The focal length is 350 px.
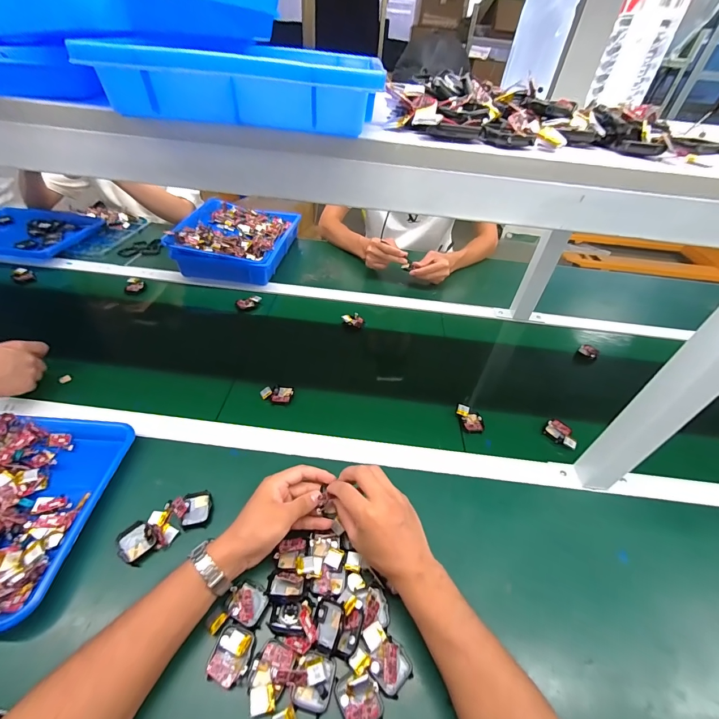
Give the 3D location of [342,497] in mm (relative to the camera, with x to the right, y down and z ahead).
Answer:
(-19, 153, 386)

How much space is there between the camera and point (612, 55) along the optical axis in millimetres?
426

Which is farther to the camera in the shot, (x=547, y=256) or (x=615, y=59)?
(x=547, y=256)

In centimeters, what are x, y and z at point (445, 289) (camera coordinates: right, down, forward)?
(26.4, -21.7, 107.2)

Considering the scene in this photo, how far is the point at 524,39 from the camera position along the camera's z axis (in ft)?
1.428

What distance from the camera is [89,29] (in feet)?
0.845

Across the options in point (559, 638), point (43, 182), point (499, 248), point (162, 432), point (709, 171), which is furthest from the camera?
point (499, 248)

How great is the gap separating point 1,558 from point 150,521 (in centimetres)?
14.6

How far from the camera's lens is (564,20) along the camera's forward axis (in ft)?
1.339

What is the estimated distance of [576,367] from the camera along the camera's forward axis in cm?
77.5

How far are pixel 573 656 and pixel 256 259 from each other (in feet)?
2.816

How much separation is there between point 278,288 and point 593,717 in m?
0.859

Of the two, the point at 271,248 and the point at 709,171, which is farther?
the point at 271,248

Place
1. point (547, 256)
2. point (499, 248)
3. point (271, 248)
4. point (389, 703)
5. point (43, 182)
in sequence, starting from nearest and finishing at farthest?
1. point (389, 703)
2. point (547, 256)
3. point (271, 248)
4. point (43, 182)
5. point (499, 248)

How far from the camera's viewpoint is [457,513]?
19.27 inches

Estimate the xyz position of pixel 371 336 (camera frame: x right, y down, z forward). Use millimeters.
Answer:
(41, -79, 1175)

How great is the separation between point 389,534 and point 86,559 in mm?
357

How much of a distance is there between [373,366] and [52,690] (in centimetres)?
99.1

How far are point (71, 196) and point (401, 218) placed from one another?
1.032 meters

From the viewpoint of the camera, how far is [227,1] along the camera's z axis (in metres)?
0.369

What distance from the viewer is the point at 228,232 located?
90.3 cm

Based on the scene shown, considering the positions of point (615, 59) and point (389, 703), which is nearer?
point (389, 703)

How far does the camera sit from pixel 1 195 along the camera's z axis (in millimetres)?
1020
